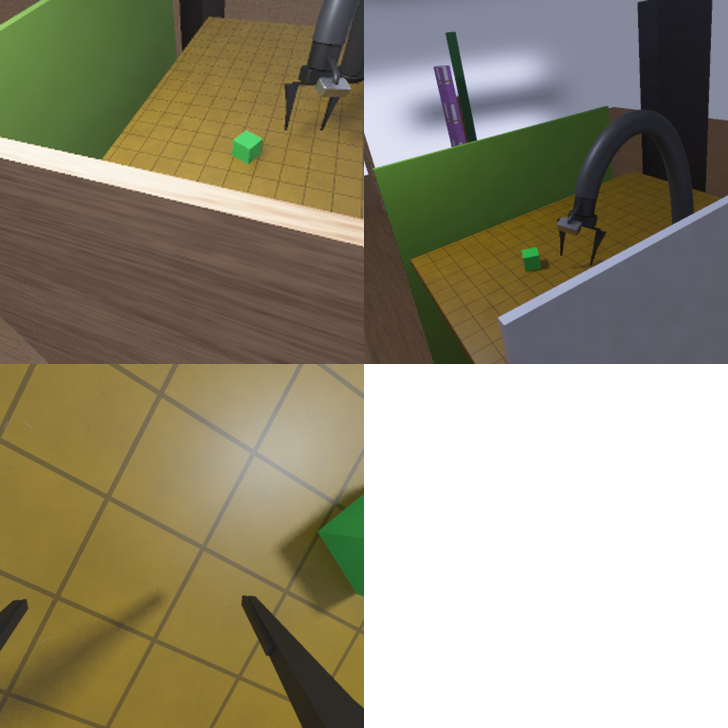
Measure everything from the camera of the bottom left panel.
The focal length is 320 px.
The camera sees point x=11, y=488 at a depth of 15.1 centimeters.
Along the camera's viewing axis, point x=291, y=443 is 18.6 centimeters out.
The distance from the camera to point x=177, y=516 is 17.4 centimeters.
Relative to the camera, point x=52, y=561 sits at a depth of 16.1 centimeters.
Relative to the camera, point x=50, y=586 sits at a depth of 16.2 centimeters.
Taking depth into account, point x=50, y=586 and point x=49, y=577 are 0.5 centimeters apart.
Taking depth into account, point x=177, y=516 and point x=291, y=443 are 7.7 centimeters apart.
Between point x=133, y=426 and point x=52, y=561, the distance is 8.2 centimeters.
